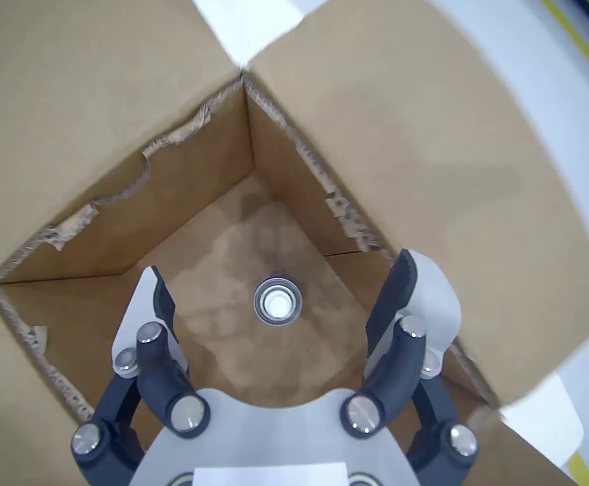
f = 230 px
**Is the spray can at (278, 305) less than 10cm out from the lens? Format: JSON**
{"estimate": false}

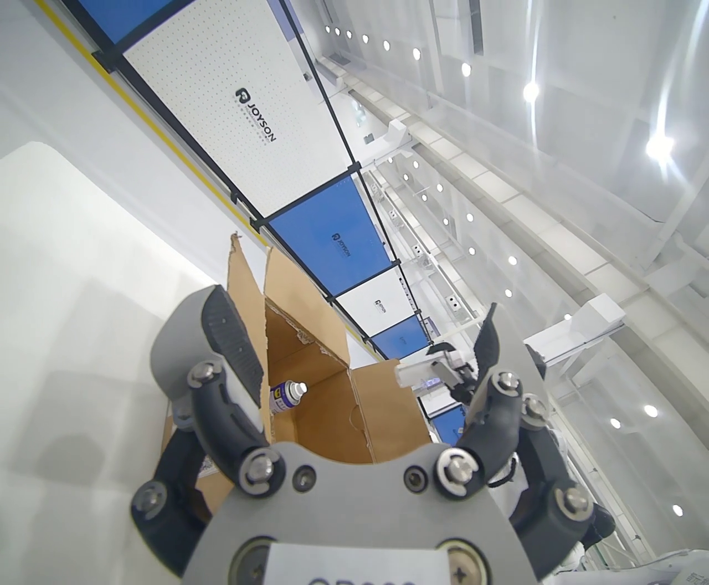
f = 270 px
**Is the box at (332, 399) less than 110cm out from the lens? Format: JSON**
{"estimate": true}

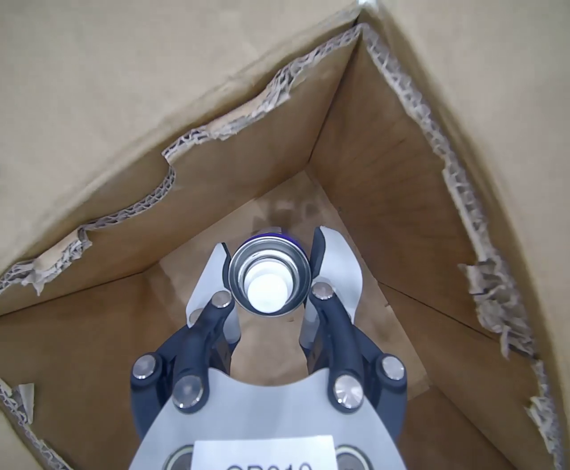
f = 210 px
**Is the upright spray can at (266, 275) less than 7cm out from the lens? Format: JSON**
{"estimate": false}

